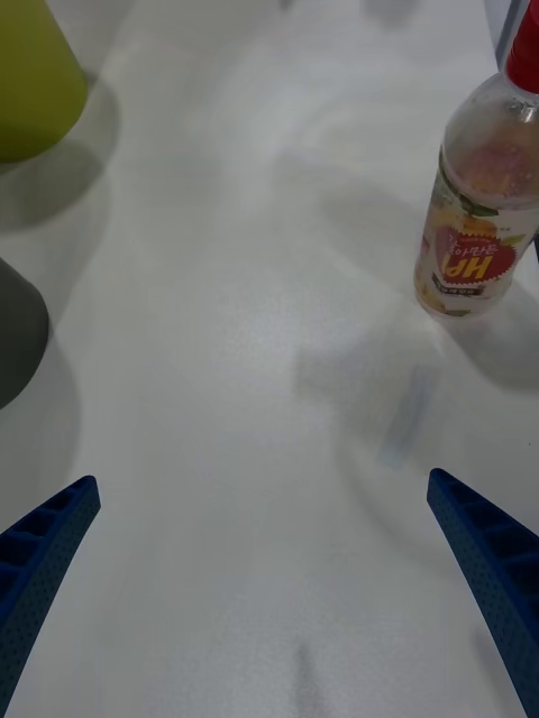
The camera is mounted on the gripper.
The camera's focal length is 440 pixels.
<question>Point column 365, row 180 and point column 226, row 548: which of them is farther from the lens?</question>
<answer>Point column 365, row 180</answer>
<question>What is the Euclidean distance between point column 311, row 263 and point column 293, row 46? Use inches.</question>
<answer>10.2 in</answer>
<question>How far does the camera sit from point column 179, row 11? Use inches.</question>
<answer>20.1 in</answer>
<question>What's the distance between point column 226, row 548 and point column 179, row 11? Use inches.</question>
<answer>23.0 in</answer>
